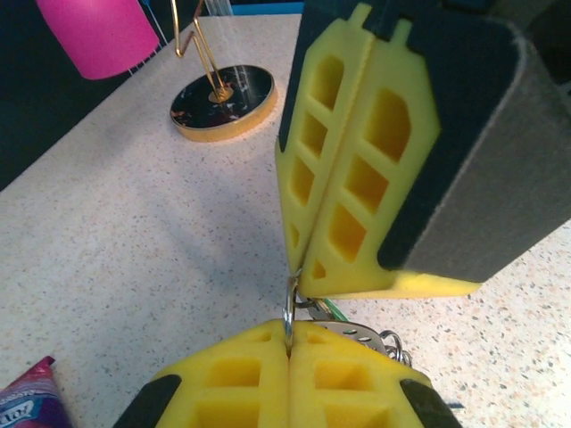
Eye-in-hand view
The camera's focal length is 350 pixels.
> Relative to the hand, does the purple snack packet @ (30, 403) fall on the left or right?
Left, as far as I can tell.
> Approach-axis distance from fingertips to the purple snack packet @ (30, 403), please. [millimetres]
97 mm ahead.
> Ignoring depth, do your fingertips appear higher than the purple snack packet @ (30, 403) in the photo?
Yes.
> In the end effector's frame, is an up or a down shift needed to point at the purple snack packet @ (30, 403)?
Move down.
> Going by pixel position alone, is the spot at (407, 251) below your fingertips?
No.
